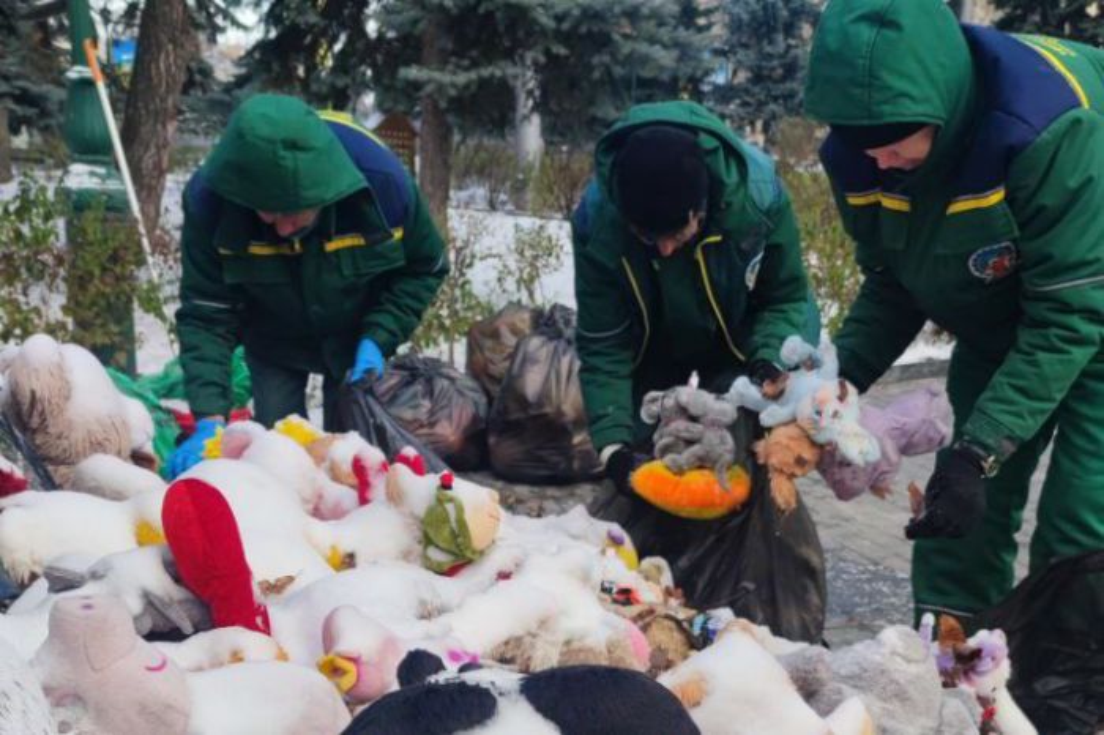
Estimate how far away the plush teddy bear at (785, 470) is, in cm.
229.3
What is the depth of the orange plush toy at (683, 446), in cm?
254.5
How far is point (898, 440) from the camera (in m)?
2.391
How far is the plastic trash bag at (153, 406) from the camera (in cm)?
335.8
